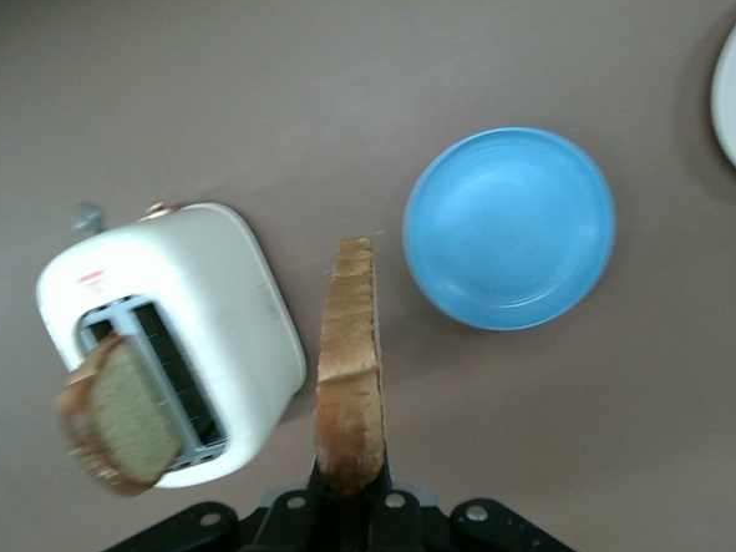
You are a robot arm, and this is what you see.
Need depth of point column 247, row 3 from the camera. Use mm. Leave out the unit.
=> 463
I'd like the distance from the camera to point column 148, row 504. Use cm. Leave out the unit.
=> 62.7
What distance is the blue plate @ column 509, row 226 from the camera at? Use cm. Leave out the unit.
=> 48.2
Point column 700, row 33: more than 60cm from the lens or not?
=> No.
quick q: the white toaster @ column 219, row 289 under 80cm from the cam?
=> Yes.
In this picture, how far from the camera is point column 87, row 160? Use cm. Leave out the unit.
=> 51.8
